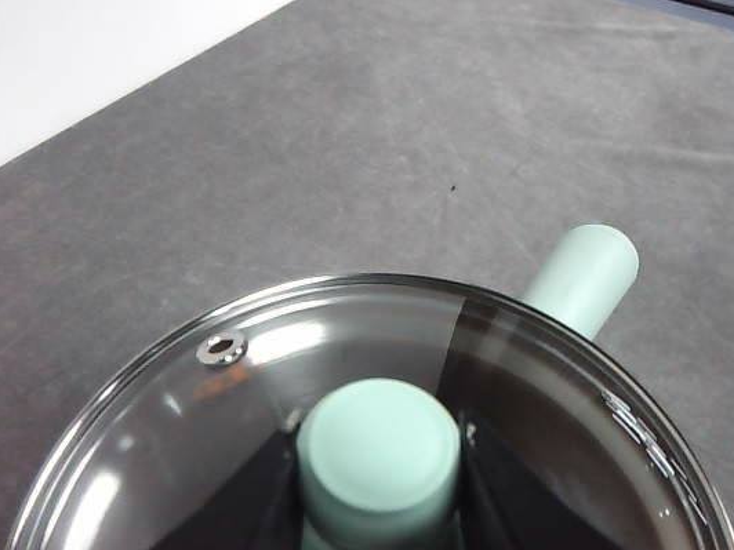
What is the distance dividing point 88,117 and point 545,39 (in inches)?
16.37

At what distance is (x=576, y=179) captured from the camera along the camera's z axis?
1.502 ft

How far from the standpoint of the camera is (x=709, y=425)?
1.048 ft

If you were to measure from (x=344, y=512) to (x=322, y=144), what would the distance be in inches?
16.16

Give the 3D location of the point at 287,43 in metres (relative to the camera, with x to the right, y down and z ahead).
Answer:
(-0.074, -0.217, 0.593)

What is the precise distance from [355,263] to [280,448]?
0.296 meters

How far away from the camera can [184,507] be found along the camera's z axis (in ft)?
0.534

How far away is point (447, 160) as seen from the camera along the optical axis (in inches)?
18.64

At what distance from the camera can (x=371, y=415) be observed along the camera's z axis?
0.113 metres

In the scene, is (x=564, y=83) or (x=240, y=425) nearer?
(x=240, y=425)

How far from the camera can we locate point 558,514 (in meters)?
0.083

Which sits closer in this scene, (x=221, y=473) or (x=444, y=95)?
(x=221, y=473)

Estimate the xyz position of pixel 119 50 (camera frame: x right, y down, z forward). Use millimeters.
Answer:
(-197, -179, 510)

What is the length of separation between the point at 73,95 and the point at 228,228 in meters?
0.185

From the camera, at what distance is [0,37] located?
1.413ft

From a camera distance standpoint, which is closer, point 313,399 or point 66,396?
point 313,399

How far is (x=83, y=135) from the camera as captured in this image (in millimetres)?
491

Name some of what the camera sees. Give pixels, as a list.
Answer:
- clear glass lid (177, 425)
